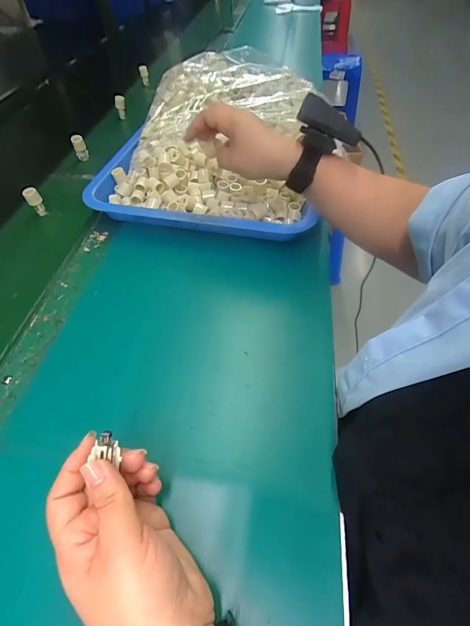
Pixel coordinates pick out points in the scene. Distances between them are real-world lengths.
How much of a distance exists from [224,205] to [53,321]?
277 mm

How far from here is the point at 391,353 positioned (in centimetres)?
23.6

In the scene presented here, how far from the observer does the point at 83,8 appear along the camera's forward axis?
1.110 metres

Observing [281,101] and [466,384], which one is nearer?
[466,384]

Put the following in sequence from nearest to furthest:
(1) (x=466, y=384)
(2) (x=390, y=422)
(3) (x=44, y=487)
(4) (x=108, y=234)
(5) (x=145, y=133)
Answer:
(1) (x=466, y=384), (2) (x=390, y=422), (3) (x=44, y=487), (4) (x=108, y=234), (5) (x=145, y=133)

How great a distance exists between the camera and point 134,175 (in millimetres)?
502

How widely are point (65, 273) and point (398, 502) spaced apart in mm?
434

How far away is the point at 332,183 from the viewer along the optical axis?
0.371 metres

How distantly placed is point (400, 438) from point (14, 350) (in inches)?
15.12

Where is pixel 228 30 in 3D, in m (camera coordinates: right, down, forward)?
(-0.025, -1.088, 1.254)

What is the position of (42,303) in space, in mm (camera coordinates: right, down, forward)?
(-238, -12, 404)

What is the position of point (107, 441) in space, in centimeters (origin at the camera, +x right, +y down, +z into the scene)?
(-8.4, 8.5, 21.6)

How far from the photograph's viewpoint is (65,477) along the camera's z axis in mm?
210

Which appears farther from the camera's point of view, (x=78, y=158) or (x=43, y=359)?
(x=78, y=158)

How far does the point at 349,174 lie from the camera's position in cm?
36.6

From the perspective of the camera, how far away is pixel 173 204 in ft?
1.487

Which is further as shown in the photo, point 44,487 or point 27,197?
point 27,197

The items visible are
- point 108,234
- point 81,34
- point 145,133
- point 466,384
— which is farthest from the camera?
point 81,34

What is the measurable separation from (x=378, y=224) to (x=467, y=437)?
280mm

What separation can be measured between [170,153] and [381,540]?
0.536 m

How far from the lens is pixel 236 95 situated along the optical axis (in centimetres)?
63.9

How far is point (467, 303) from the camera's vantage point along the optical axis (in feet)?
0.656

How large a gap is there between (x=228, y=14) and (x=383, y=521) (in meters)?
1.591
